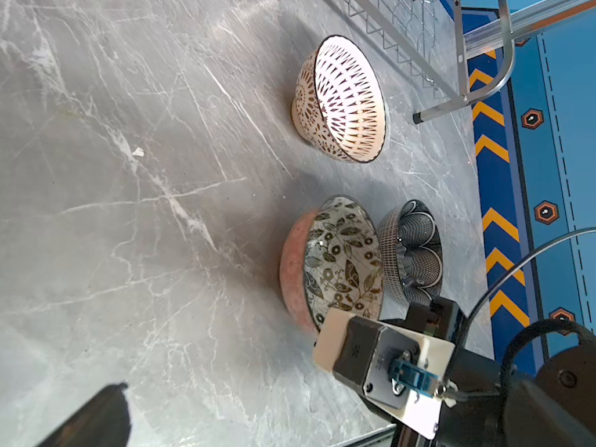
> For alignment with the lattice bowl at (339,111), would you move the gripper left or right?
To grasp the lattice bowl at (339,111), the jaws have to slide right.
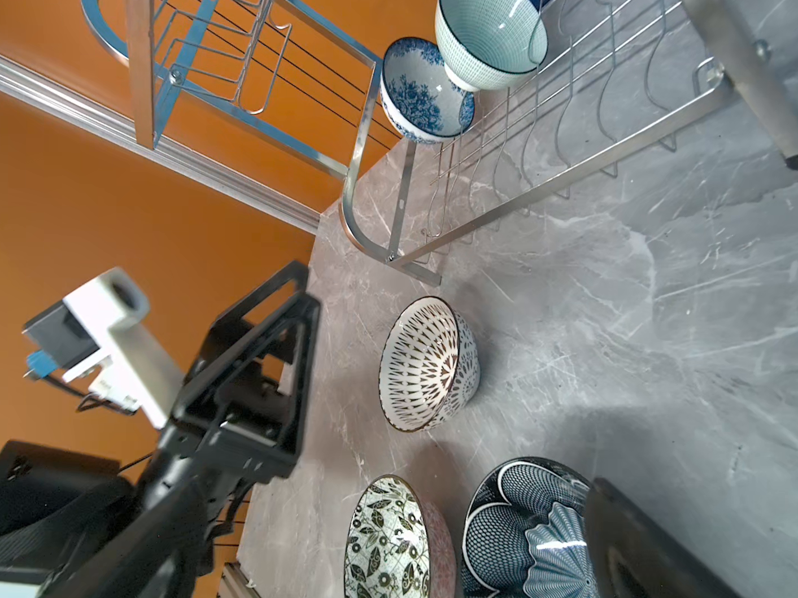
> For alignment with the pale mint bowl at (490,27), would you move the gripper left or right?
To grasp the pale mint bowl at (490,27), the jaws have to slide right.
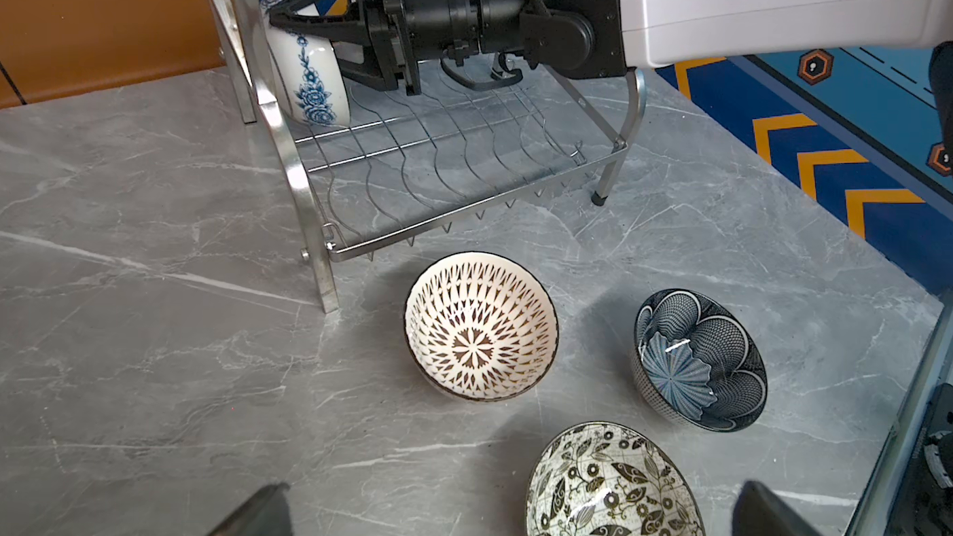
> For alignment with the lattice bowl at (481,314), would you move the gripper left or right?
To grasp the lattice bowl at (481,314), the jaws have to slide left.
